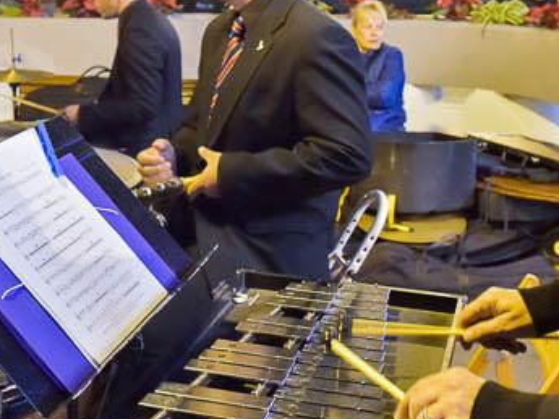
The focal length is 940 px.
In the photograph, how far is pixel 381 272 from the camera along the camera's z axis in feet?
15.6

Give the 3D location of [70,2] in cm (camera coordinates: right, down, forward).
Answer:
(-167, -166, 749)

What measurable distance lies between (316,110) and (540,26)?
5124mm

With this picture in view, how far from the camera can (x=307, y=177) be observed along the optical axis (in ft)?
8.30

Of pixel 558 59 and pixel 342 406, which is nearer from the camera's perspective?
pixel 342 406

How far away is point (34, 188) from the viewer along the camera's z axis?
1424 millimetres

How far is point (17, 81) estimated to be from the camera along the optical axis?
19.2 feet

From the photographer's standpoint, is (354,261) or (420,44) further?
(420,44)

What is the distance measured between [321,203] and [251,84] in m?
0.40

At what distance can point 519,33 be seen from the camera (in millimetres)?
7093

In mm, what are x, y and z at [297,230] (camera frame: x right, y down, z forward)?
(51, 59, 2688)

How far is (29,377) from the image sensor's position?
4.10ft

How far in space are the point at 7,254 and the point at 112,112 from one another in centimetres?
290

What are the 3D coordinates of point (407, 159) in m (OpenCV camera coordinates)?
(0.69, -0.27, 5.07)

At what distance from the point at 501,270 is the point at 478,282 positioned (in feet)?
0.70

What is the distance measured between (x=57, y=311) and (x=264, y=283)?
631 mm

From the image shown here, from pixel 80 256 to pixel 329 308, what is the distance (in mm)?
499

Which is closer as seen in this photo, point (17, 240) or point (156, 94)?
point (17, 240)

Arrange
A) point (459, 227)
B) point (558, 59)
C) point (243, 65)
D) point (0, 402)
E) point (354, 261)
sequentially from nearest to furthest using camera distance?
point (0, 402) < point (243, 65) < point (354, 261) < point (459, 227) < point (558, 59)

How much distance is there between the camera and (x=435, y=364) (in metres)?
1.60

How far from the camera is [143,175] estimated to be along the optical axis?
281 cm

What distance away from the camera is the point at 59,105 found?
214 inches

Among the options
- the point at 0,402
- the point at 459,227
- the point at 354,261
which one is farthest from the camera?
the point at 459,227
